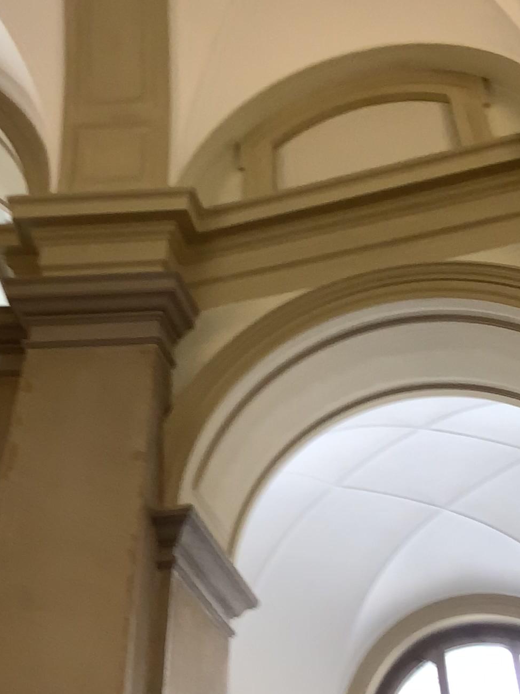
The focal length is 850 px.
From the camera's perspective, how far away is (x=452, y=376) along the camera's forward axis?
376cm

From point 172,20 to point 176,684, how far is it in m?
3.20

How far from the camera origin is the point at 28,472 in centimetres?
311

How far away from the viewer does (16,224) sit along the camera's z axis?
12.9ft

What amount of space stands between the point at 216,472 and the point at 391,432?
4.65 feet

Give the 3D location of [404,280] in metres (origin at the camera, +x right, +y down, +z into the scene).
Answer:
(0.59, -0.27, 3.53)

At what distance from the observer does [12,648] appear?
2.68 metres

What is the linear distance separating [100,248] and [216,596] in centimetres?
161

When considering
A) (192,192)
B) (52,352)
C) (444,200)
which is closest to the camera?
(52,352)

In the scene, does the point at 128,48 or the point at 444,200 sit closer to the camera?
the point at 444,200

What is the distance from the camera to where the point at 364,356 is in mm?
3728

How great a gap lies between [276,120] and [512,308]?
1765 millimetres

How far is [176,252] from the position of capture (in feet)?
12.9

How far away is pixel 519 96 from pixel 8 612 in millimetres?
3079

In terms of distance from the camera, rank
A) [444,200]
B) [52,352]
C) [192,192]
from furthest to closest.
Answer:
[192,192] > [444,200] > [52,352]

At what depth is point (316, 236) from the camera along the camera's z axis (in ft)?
12.5

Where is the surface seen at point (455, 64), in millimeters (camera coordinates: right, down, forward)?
(946, -1361, 4171)

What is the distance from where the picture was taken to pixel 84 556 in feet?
9.44

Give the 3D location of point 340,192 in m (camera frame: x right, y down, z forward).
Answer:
(0.36, -0.69, 3.84)

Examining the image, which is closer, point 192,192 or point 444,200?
point 444,200

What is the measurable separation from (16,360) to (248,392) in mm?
974

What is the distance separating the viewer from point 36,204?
3939 millimetres
